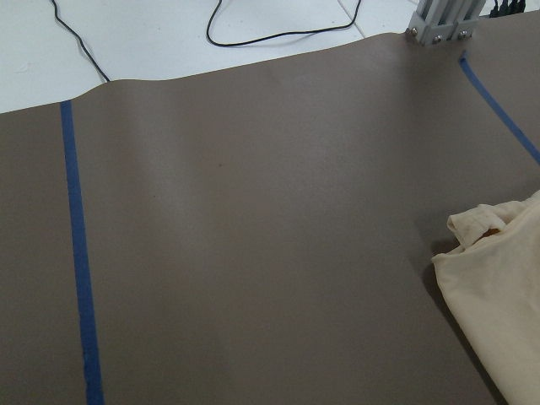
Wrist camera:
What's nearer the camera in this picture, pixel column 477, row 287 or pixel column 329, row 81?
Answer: pixel column 477, row 287
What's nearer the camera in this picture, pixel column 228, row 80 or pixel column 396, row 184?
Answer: pixel column 396, row 184
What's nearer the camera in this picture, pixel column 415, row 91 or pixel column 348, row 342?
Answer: pixel column 348, row 342
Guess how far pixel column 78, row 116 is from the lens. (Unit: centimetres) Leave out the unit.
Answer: 36.1
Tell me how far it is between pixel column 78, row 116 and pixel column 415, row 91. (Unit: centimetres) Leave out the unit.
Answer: 32.5
